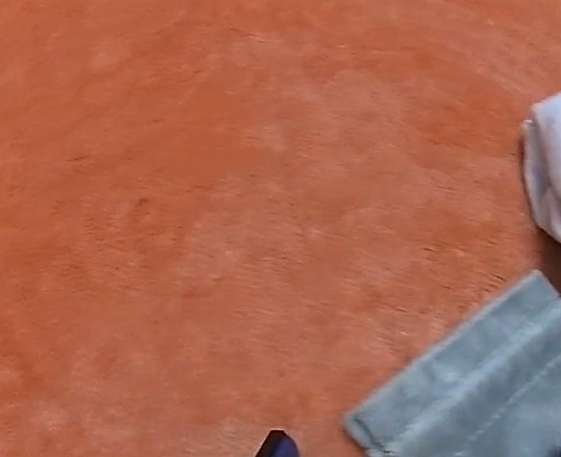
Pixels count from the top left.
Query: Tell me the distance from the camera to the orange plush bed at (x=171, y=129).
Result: The orange plush bed at (x=171, y=129) lies at roughly 16.0 centimetres from the camera.
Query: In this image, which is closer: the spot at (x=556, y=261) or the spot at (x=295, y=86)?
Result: Between the spot at (x=556, y=261) and the spot at (x=295, y=86), the one more in the foreground is the spot at (x=556, y=261).
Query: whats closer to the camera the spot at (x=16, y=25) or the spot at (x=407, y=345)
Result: Depth-wise, of the spot at (x=16, y=25) and the spot at (x=407, y=345), the nearer is the spot at (x=407, y=345).
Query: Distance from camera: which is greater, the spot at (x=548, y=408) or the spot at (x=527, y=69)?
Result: Measured from the camera, the farther of the spot at (x=548, y=408) and the spot at (x=527, y=69) is the spot at (x=527, y=69).
